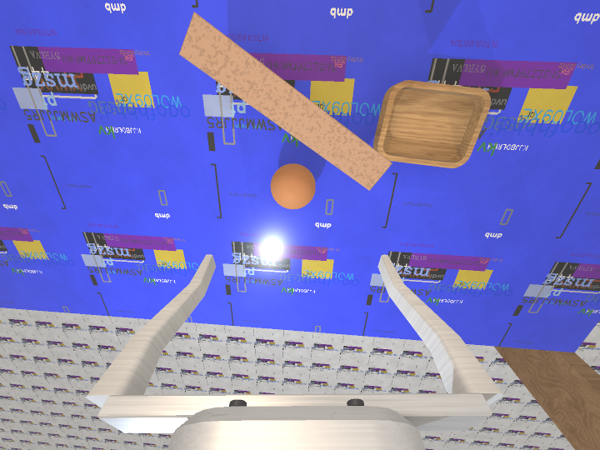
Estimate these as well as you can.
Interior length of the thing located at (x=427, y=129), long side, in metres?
0.112
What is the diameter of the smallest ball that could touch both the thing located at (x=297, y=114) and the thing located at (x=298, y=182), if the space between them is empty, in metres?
0.035
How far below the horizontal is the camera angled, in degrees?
65
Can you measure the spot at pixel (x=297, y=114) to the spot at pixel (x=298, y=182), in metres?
0.107
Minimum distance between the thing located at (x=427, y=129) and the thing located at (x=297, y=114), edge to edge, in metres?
0.010
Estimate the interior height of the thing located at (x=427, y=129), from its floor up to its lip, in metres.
0.021
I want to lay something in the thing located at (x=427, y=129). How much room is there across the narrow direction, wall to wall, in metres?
0.083
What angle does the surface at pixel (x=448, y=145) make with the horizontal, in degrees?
0
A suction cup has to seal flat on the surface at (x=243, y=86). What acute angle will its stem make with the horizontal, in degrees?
90
